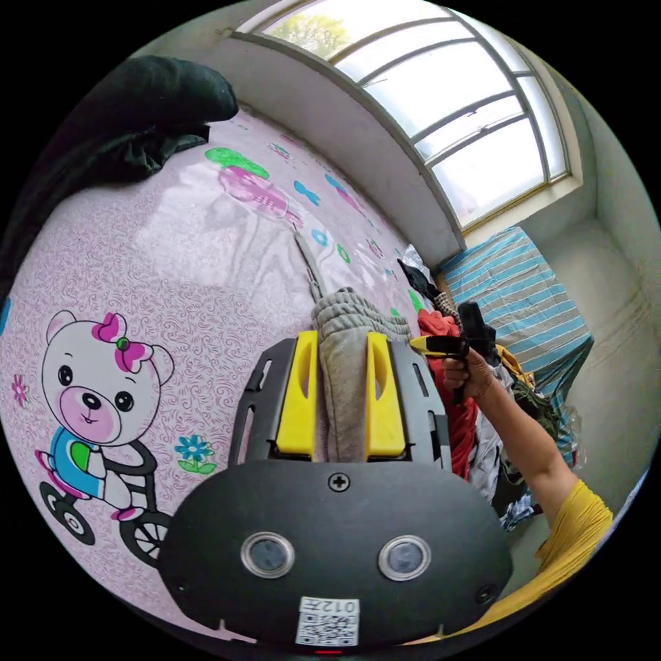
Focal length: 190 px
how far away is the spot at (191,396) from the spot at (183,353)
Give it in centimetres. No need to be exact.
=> Straight line: 3 centimetres.
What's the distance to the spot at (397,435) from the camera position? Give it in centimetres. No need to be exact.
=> Close to 7 centimetres.
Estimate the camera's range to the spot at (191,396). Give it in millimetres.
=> That's 115 millimetres.
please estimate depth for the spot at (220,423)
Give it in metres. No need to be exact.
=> 0.12 metres, roughly.
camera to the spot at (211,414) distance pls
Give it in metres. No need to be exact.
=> About 0.12 metres.
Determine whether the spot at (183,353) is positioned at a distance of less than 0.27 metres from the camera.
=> yep
